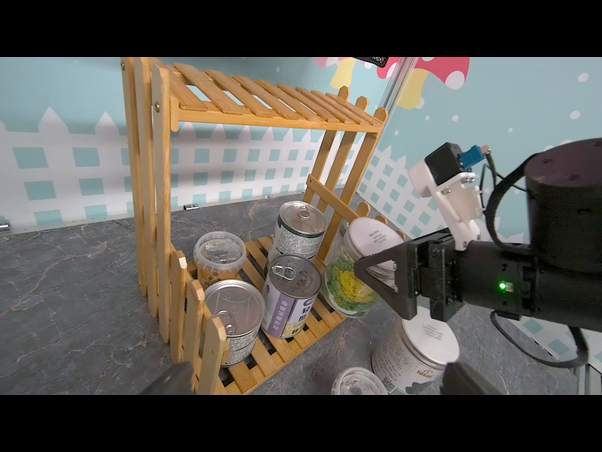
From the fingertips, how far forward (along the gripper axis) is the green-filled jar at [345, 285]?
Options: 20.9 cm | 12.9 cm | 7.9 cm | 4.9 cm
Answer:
20.9 cm
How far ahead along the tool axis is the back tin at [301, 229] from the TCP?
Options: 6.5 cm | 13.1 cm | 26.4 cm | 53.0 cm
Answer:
26.4 cm
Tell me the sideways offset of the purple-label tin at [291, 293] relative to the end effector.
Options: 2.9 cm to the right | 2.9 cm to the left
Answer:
2.9 cm to the left
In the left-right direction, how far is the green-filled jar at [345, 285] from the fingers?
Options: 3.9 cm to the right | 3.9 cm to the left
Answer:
3.9 cm to the right
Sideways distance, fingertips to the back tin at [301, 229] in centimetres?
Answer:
1.8 cm to the left.
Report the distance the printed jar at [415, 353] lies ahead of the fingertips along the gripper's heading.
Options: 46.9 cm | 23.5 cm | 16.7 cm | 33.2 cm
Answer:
16.7 cm
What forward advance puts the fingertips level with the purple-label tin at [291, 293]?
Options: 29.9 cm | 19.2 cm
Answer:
19.2 cm
